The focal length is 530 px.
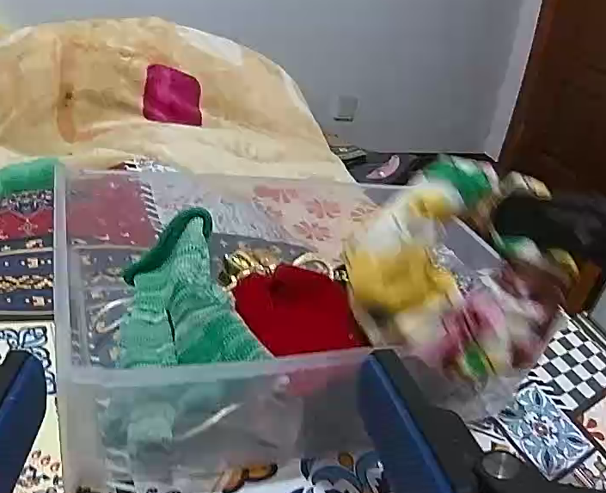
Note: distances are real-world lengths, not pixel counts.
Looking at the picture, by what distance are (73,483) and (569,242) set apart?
0.21 meters

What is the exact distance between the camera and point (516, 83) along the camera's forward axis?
7.154 ft

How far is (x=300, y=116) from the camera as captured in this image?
81.8 cm

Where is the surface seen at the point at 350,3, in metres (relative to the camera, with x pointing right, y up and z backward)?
(0.185, 0.810, -1.650)

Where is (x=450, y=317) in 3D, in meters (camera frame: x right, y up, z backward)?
(0.048, -0.022, -0.163)

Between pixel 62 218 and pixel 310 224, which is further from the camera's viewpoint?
pixel 310 224

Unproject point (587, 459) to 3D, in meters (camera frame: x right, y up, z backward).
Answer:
(0.186, -0.133, -0.281)

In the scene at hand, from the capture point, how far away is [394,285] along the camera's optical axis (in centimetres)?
16.9

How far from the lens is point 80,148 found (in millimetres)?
565

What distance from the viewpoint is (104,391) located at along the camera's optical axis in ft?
0.51

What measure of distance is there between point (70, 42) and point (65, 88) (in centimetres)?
8.0

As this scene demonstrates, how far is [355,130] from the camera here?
1.97 m

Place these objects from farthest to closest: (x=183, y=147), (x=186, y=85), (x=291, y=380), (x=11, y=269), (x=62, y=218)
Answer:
(x=186, y=85) > (x=183, y=147) > (x=11, y=269) > (x=62, y=218) > (x=291, y=380)

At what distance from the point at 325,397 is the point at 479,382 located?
7.0cm

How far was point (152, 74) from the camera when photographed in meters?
0.67

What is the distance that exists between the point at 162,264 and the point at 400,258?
5.14 inches

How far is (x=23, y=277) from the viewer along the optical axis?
0.998 ft

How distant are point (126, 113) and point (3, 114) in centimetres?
16.1

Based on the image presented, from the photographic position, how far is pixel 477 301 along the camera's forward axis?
0.16m

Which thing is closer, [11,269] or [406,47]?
[11,269]

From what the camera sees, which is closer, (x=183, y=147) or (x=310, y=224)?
(x=310, y=224)

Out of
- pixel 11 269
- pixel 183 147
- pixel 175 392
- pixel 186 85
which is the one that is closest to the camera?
pixel 175 392
